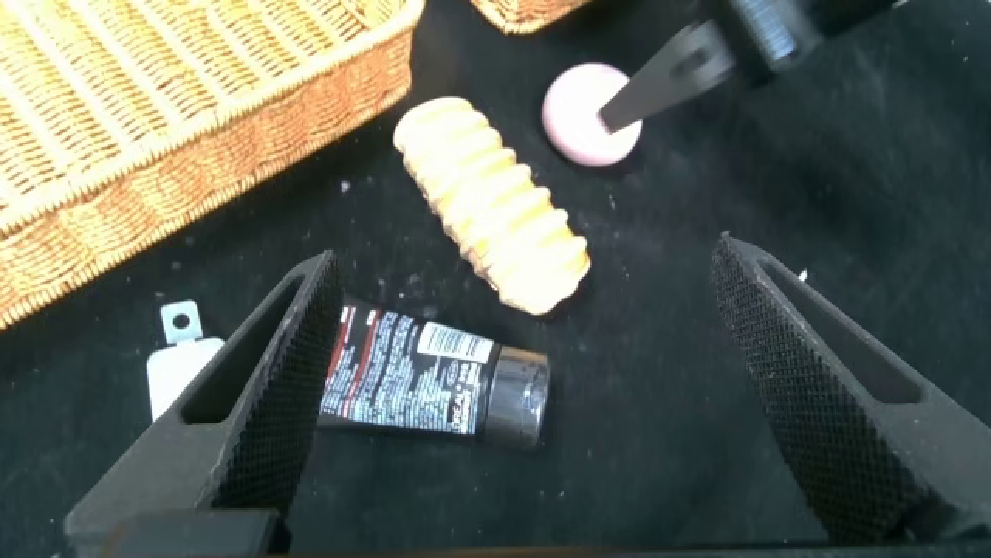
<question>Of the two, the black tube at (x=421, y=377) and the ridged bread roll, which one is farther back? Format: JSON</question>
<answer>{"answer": "ridged bread roll"}</answer>
